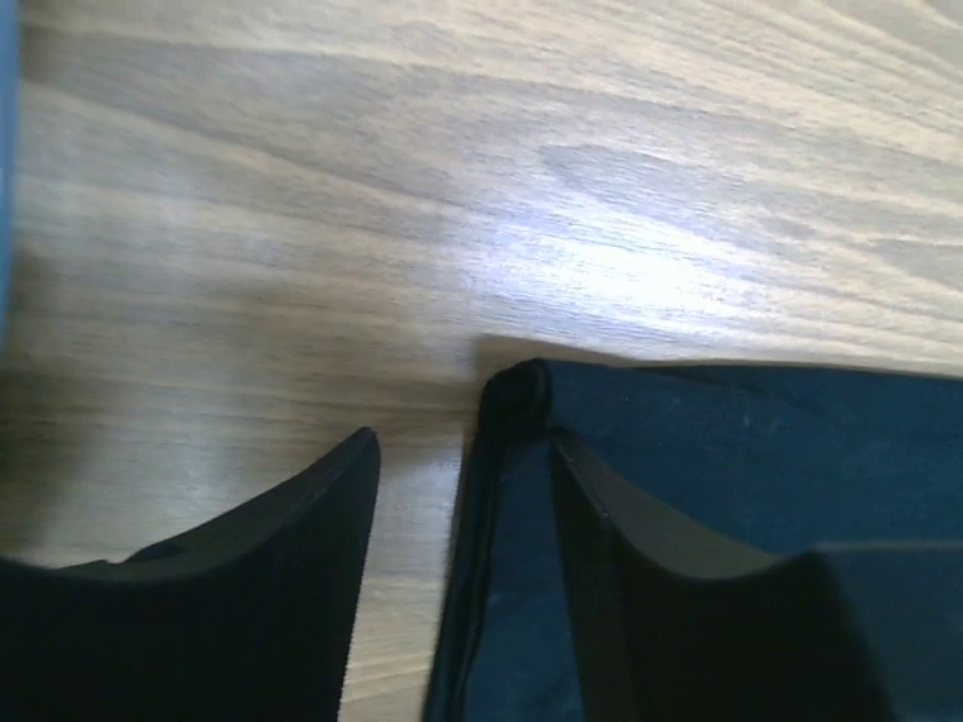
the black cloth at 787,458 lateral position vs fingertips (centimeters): 10.6 right
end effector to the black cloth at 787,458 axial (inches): 0.7
